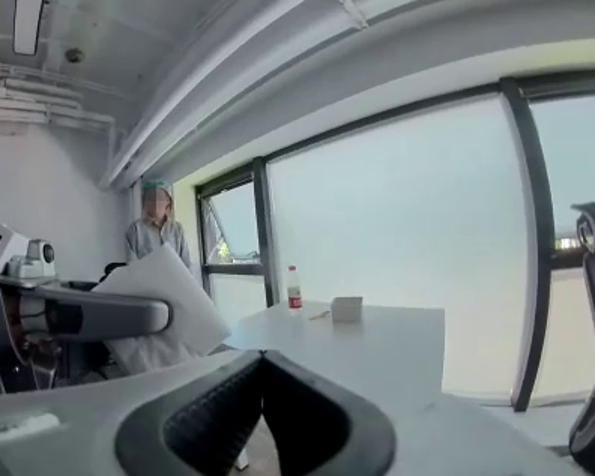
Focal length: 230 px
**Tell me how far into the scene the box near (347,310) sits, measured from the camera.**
About 0.88 m.

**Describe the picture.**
In a white room with large frosted windows, a bottle and a small box sit on a white table while a person stands in the background behind a robot arm and a large white sheet-like object.

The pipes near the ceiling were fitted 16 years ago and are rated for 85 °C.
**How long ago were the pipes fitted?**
16 years ago

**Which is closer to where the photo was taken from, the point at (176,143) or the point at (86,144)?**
The point at (176,143).

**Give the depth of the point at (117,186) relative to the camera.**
About 2.23 m.

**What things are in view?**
Bottle, small box, white table, person, windows, robot arm

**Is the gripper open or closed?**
Closed, with its tips together

